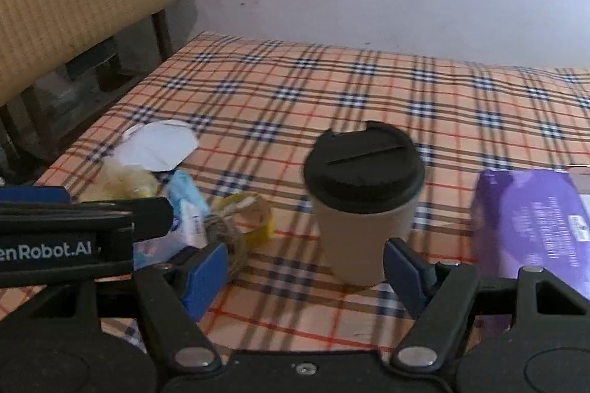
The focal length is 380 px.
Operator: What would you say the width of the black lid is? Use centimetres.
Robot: 8
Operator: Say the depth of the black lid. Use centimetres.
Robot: 24
